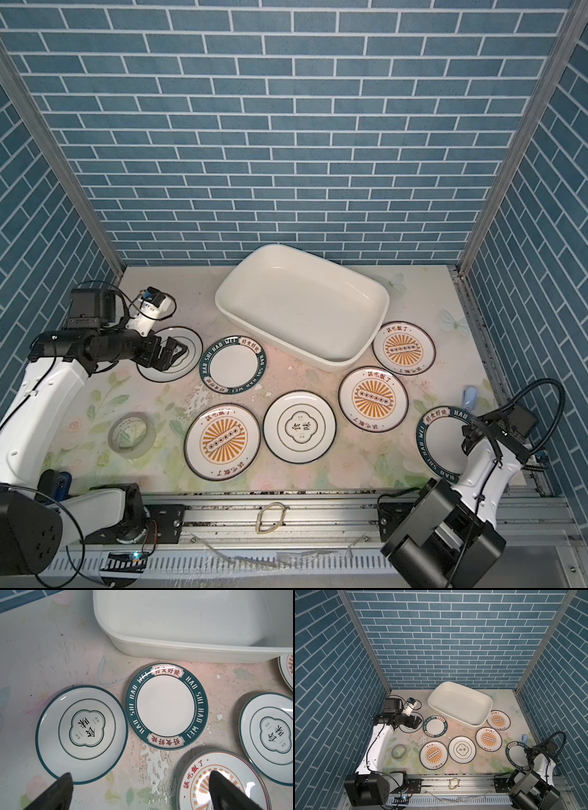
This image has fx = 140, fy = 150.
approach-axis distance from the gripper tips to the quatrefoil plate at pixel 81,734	6.6 in.
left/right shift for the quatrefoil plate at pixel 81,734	Left: 4.7 in.
